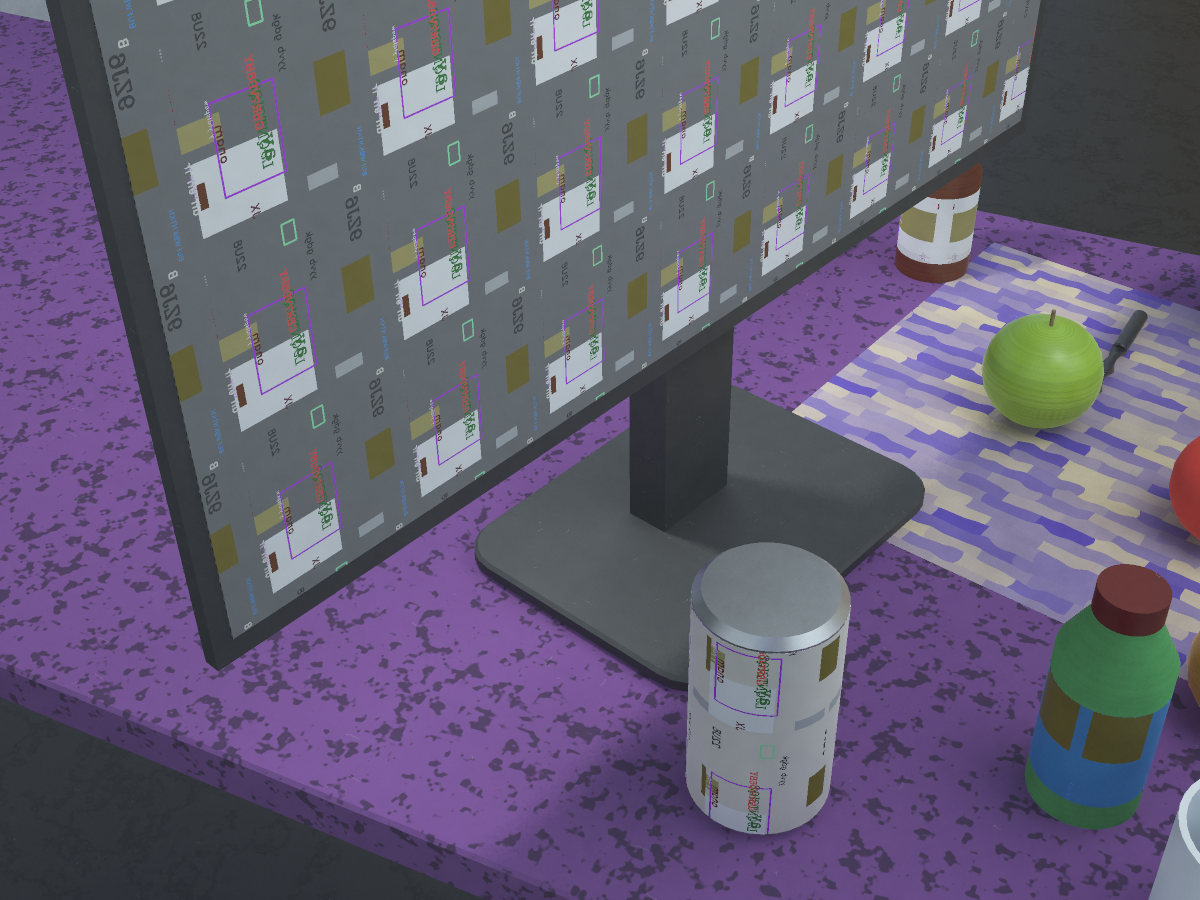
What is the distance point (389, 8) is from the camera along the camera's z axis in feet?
1.71

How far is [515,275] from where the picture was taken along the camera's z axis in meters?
0.63

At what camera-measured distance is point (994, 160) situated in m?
2.81

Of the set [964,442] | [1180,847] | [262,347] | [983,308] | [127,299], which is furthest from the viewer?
[983,308]

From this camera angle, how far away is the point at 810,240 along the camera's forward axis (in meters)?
0.80

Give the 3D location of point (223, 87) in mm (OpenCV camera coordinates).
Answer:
(-119, -115, 481)

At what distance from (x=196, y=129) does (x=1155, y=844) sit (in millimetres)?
502

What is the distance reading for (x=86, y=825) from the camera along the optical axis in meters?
1.62

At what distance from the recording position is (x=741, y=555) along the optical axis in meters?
0.65

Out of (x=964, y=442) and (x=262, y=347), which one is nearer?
(x=262, y=347)

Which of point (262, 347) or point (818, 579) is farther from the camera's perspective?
point (818, 579)

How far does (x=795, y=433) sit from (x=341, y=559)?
362 millimetres

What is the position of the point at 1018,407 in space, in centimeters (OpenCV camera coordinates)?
(24.5, -2.5, 89.1)

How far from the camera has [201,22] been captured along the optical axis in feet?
1.53

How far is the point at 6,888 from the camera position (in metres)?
1.55

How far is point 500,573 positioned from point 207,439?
29.3cm

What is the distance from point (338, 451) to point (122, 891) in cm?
112.5

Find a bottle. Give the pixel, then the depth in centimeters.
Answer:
(1104,702), 63.4 centimeters

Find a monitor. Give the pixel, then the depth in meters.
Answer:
[507,274], 0.625 meters
